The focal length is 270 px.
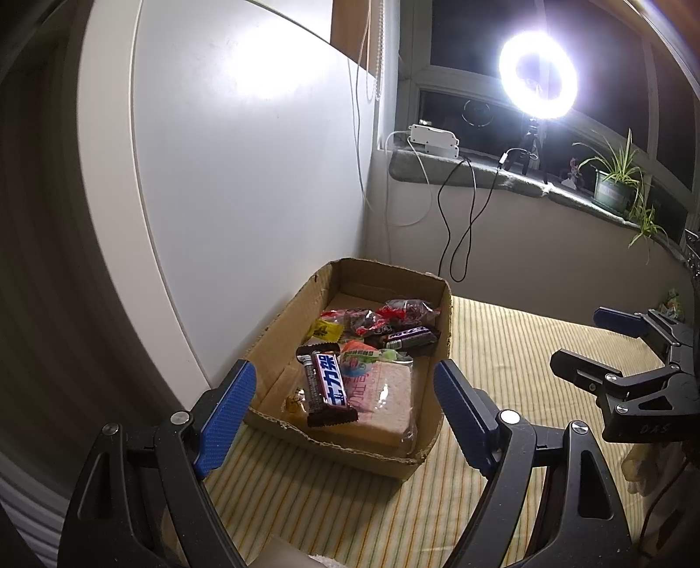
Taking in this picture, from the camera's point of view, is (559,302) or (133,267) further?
(559,302)

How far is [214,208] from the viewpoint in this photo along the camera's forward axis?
0.638 ft

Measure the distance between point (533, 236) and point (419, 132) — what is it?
1.378ft

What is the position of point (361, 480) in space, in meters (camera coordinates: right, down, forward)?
(0.015, 0.165, 0.190)

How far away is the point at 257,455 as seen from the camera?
0.661 ft

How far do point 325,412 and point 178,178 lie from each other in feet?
0.67

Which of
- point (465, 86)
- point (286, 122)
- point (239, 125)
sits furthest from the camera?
point (465, 86)

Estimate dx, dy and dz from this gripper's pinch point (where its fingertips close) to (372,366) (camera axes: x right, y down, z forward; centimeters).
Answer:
(2.6, 3.6, 11.1)

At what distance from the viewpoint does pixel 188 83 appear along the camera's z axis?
119mm

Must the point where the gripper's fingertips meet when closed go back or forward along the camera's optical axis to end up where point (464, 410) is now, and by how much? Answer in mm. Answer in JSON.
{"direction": "back", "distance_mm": 52}

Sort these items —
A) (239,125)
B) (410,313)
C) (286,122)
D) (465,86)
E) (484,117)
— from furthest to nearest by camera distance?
(484,117)
(465,86)
(410,313)
(286,122)
(239,125)

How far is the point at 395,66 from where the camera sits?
0.65 meters

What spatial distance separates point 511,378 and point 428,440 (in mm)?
183

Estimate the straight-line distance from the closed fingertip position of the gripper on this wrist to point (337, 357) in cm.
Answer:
11.8

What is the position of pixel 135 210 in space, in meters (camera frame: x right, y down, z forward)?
(-0.125, -0.047, 0.119)

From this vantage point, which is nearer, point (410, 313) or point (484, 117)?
point (410, 313)

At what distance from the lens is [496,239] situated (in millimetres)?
635

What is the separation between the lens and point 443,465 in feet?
0.65

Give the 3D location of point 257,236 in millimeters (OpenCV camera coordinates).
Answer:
(-91, -56, 268)

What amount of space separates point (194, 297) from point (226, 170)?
0.358 feet

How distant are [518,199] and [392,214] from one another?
1.157 feet

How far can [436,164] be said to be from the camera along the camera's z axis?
1.965 ft

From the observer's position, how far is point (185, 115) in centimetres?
13.1

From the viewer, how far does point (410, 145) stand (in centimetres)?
62.0

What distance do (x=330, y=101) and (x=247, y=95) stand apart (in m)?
0.21

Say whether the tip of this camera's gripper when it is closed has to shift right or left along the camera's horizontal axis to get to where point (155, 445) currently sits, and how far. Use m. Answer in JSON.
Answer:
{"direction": "left", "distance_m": 0.054}
